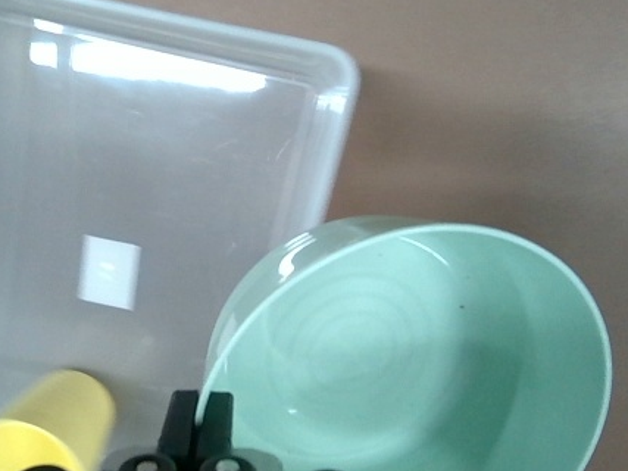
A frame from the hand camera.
<question>Which horizontal direction in the frame leads the mint-green bowl at pixel column 424, row 359 to the small white label?
[A] left [B] right</question>
<answer>A</answer>
<question>Is the small white label less than 3 inches in width?
[A] Yes [B] No</question>
<answer>A</answer>
<question>To reach the yellow cup, does the mint-green bowl at pixel column 424, row 359 need to go left or right, judging by the image?
[A] right [B] left</question>
<answer>B</answer>
<question>If you start at the small white label and move toward the yellow cup in the picture, do you go down or up?
[A] down [B] up</question>
<answer>A</answer>
<question>If the small white label stays put, does the mint-green bowl at pixel column 424, row 359 need a nudge closer to the camera or farther from the camera to meet it?
[A] farther [B] closer</question>
<answer>A</answer>
<question>Moving the mint-green bowl at pixel column 424, row 359 toward the small white label: up or down, as seen in the picture?
[A] down [B] up</question>
<answer>B</answer>
<question>Imagine the robot picked up the yellow cup and placed it at the mint-green bowl at pixel column 424, row 359. Would it have moved the object closer to the camera or farther from the camera?
[A] farther [B] closer</question>
<answer>B</answer>
